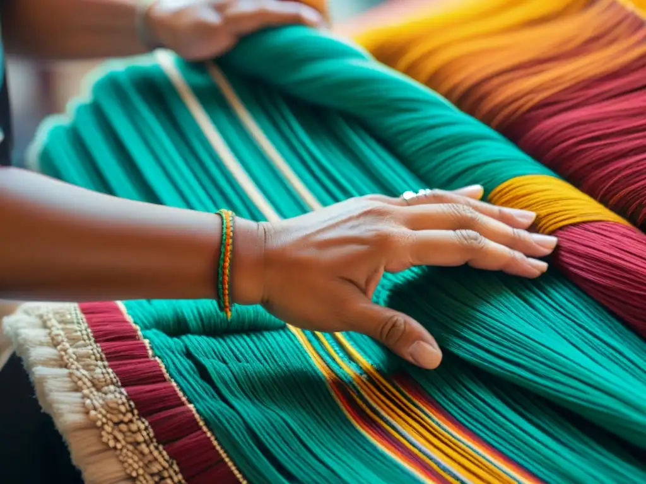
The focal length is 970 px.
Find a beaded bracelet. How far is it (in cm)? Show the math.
Position in the image: (224, 262)
Opposite edges: (227, 210), (227, 319)
Apparent size = 319 - 210 = 109 px
Real size ≈ 6.3 cm
Distance = focal length · real size / apparent size = 970 · 6.3 / 109 = 56.1 cm
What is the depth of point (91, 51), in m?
0.826
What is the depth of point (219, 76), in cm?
78.8
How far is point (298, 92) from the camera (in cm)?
74.4
